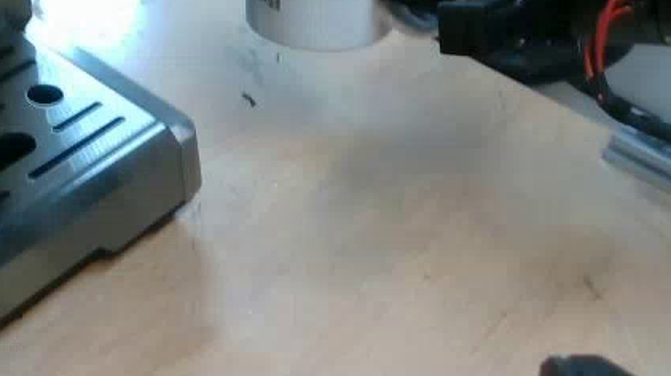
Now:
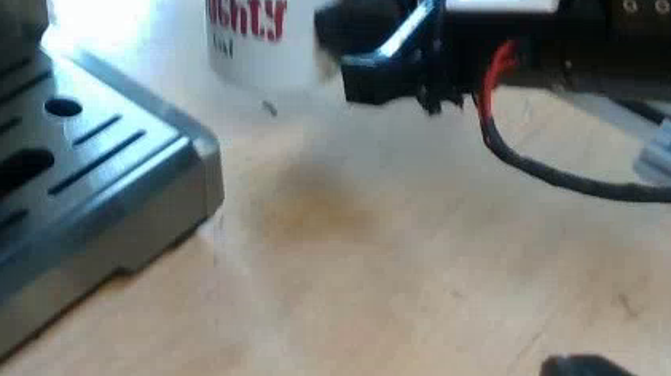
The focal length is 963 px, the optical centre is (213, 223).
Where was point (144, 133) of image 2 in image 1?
[123, 118]
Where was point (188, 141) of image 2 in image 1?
[166, 126]
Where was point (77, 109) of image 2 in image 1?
[58, 95]
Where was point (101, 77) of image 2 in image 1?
[82, 66]
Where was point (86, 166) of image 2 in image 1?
[67, 149]
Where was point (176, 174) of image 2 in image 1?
[154, 158]
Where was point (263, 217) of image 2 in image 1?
[241, 203]
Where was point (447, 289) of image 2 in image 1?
[418, 272]
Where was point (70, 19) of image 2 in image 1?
[54, 14]
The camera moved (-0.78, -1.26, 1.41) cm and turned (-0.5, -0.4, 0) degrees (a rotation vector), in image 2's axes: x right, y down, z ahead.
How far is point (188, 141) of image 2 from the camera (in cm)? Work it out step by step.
Same point in image 1: (166, 126)
Lens distortion: small
Corrected for the turn = (166, 126) rotated by (0.5, 0.4, 0) degrees = (173, 118)
Shift in y = 118 - 141 = -23 px
Pixels from centre = 118 - 223 = -105 px
Depth = (focal length × move down - pixels from centre × move ahead) / shift = (963 × (-1.26) - (-105) × 1.41) / (-23) = (-1213.38 - (-148.05)) / (-23) = -1065.33 / (-23) = 46.3 cm
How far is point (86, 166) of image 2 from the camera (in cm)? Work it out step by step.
Same point in image 1: (67, 149)
Lens distortion: small
Corrected for the turn = (67, 149) rotated by (0.5, 0.4, 0) degrees = (74, 141)
Shift in y = 141 - 166 = -25 px
Pixels from centre = 141 - 223 = -82 px
Depth = (focal length × move down - pixels from centre × move ahead) / shift = (963 × (-1.26) - (-82) × 1.41) / (-25) = (-1213.38 - (-115.62)) / (-25) = -1097.76 / (-25) = 43.9 cm
